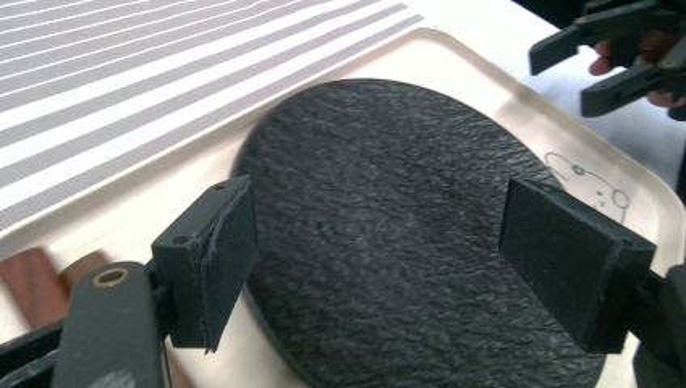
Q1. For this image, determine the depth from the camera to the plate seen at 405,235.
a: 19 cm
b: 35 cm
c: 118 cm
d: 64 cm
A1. a

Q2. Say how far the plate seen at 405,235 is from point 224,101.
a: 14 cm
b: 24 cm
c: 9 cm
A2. a

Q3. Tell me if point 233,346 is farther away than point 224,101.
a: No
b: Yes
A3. a

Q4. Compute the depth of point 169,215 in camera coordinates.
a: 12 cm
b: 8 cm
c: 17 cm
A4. c

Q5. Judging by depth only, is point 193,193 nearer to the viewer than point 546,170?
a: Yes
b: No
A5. a

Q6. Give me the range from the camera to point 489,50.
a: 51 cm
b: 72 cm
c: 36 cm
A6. c

